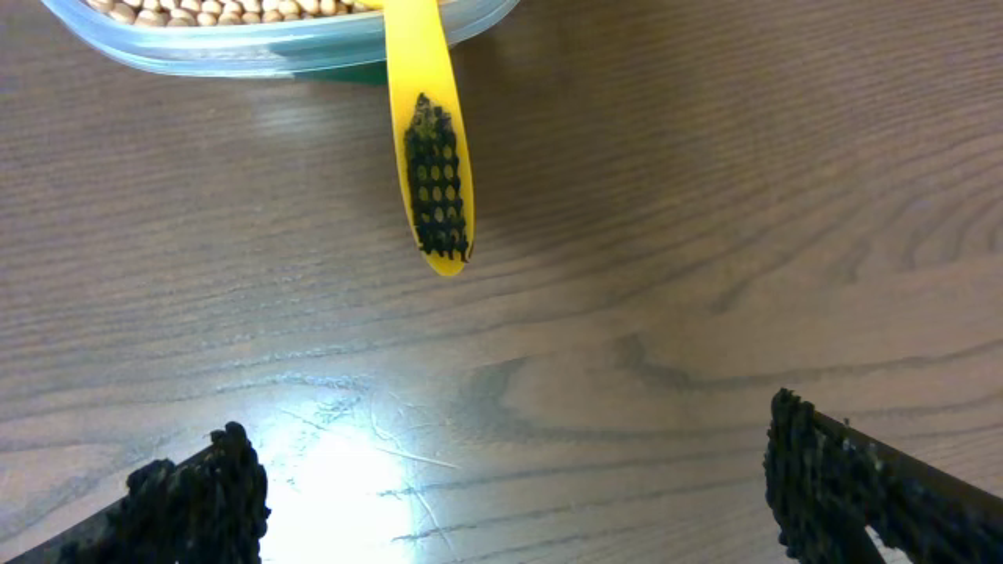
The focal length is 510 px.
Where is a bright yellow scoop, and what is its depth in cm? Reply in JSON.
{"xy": [430, 133], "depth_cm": 15.6}
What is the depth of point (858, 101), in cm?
26.9
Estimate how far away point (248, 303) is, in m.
0.22
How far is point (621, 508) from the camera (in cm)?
25.2
